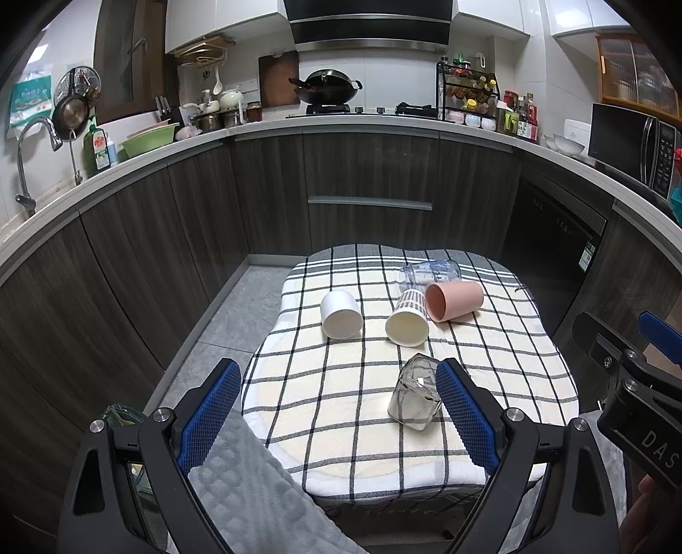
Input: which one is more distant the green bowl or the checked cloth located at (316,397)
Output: The green bowl.
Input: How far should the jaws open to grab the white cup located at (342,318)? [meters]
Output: About 0.064 metres.
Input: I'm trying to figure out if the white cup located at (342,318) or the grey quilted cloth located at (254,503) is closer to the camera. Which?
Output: The grey quilted cloth.
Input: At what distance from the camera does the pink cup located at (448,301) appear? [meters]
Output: About 0.437 metres.
